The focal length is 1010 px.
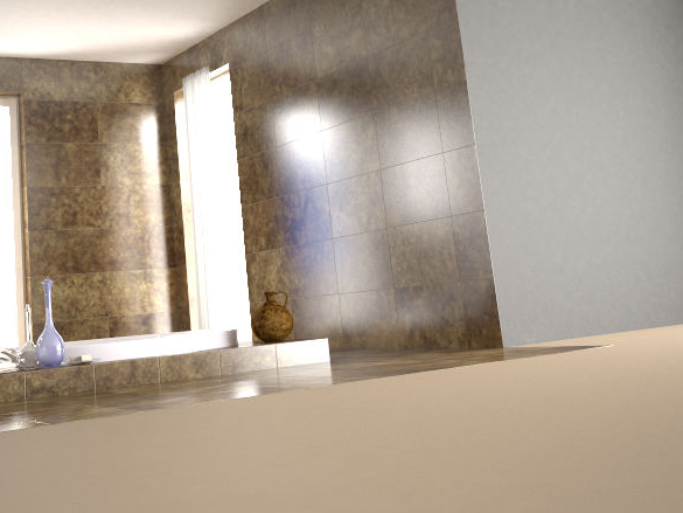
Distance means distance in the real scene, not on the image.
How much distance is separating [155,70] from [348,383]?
5.38 meters

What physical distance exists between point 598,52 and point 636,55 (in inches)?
13.7

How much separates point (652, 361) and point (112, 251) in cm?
541

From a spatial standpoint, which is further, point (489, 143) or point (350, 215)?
point (350, 215)

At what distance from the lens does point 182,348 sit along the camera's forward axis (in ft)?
17.3

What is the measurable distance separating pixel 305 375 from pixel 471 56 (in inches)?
81.6

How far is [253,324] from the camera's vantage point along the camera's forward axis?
5589 millimetres

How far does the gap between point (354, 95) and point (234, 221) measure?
2.50 meters

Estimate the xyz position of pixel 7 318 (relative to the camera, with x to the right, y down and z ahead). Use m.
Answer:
(-3.42, 0.63, 10.33)

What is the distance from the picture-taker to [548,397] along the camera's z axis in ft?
9.57

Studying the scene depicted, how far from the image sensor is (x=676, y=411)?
7.91ft

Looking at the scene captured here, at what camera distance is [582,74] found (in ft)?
19.9

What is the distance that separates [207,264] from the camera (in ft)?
26.4

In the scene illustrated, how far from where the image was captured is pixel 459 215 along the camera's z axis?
5.67 meters

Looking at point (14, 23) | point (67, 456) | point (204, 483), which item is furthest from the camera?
point (14, 23)

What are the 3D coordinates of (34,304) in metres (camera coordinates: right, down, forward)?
(-2.41, 0.37, 7.91)

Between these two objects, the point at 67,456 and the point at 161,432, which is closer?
the point at 67,456

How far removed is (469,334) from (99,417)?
2683 millimetres

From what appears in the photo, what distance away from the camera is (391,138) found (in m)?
6.10

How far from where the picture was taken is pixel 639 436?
2.10m

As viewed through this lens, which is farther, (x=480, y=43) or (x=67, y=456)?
(x=480, y=43)

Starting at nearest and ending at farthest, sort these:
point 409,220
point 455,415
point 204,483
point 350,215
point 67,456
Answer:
1. point 204,483
2. point 67,456
3. point 455,415
4. point 409,220
5. point 350,215

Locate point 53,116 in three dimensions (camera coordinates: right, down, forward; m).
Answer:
(-2.37, -1.14, 8.10)
